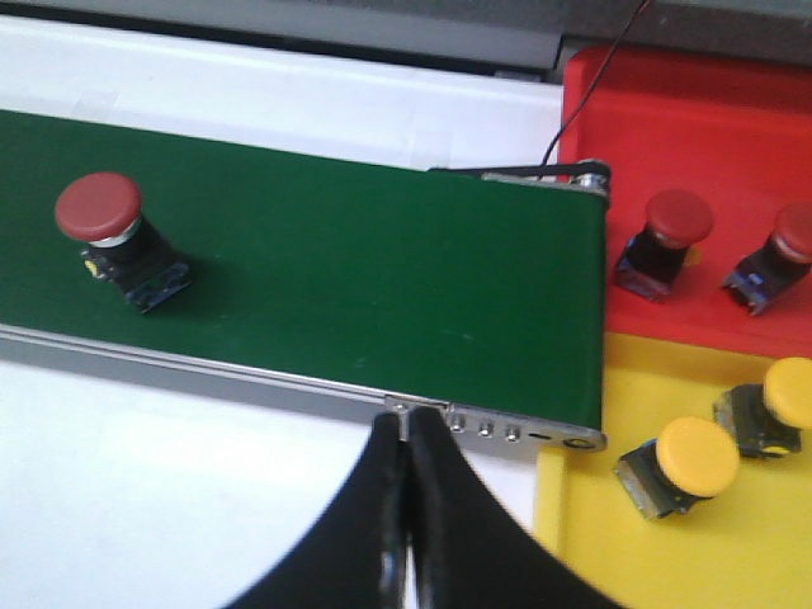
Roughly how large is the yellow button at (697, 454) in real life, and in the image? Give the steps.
Physical size: about 3.5 cm
Opposite edges: (671, 481), (722, 430)
Apparent size = sqrt((722 - 671)^2 + (481 - 430)^2) = 72 px
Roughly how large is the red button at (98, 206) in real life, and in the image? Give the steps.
Physical size: about 3.8 cm
Opposite edges: (56, 206), (140, 206)
Apparent size = 140 - 56 = 84 px
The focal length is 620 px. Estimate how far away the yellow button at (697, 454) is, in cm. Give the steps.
Distance from the camera = focal length * physical size / apparent size = 620 * 3.5 / 72 = 30.1 cm
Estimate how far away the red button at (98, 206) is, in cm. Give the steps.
Distance from the camera = focal length * physical size / apparent size = 620 * 3.8 / 84 = 28.0 cm
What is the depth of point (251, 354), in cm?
33.2
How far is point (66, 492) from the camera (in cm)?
36.8
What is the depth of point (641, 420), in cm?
37.7
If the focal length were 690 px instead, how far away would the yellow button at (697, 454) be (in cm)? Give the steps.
Distance from the camera = focal length * physical size / apparent size = 690 * 3.5 / 72 = 33.5 cm
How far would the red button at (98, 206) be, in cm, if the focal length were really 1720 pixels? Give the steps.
Distance from the camera = focal length * physical size / apparent size = 1720 * 3.8 / 84 = 77.8 cm
